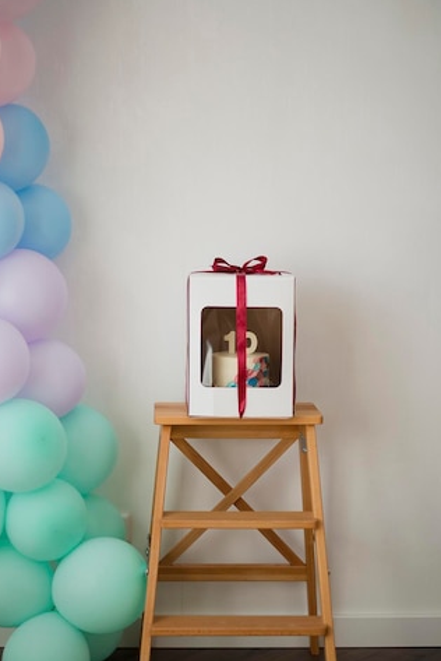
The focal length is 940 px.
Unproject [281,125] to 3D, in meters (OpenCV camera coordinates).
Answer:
(0.16, -0.56, 2.59)

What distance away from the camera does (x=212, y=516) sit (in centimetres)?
226

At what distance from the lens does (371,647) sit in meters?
2.66

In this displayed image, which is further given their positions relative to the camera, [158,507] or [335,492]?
[335,492]

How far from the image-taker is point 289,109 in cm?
259

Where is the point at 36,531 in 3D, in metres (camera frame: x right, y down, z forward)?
(-0.42, 0.46, 2.12)

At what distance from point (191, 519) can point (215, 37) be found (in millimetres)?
1285

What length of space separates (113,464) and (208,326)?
0.45 meters

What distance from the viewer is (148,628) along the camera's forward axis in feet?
7.13

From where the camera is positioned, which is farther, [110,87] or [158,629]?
[110,87]

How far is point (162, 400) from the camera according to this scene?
261cm

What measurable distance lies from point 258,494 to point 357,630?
19.1 inches

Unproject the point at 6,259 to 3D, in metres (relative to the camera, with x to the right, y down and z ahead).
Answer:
(-0.50, -0.17, 2.20)

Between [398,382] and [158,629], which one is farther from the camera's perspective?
[398,382]

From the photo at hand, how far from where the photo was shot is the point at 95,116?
8.41ft

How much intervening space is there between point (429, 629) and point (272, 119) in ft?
4.92

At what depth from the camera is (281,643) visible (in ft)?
8.69

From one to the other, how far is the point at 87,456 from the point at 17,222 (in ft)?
1.93

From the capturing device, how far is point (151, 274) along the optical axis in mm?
2595

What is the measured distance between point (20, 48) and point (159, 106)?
0.46 m

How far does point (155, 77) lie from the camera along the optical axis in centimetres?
256
